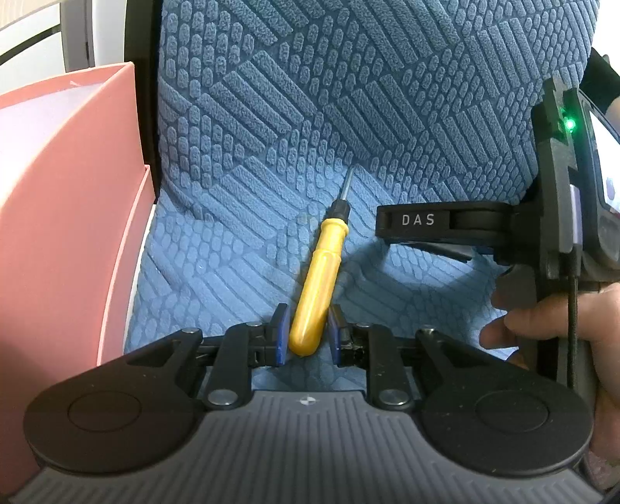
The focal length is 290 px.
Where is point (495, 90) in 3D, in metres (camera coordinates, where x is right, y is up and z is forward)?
(0.148, 0.125, 0.178)

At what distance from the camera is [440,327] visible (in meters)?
0.192

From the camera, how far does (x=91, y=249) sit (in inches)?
4.51

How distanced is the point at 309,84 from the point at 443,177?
14.3 cm

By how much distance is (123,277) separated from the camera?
15.2cm

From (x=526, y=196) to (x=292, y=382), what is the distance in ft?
0.959

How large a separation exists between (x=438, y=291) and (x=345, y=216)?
9.5cm

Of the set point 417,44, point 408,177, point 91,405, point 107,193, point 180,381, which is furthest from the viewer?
point 408,177

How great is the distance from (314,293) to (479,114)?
7.61 inches

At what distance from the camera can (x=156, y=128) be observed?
0.178m

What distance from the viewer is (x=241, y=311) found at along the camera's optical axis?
0.173 meters

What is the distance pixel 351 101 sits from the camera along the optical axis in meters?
0.193

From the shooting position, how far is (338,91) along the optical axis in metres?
0.186

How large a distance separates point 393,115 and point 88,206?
0.208m

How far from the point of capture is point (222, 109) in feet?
0.583

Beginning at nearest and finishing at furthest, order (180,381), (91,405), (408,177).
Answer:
(91,405) < (180,381) < (408,177)

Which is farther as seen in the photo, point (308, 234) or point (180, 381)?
point (308, 234)

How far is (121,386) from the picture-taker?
2.20 inches

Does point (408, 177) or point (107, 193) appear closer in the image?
point (107, 193)

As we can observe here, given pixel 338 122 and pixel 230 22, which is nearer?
pixel 230 22

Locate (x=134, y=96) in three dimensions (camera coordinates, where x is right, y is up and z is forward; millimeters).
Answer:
(-114, 96, 147)

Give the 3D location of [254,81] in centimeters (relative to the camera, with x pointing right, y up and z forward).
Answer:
(-3.7, 10.7, 17.0)

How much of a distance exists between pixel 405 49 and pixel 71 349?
9.97 inches
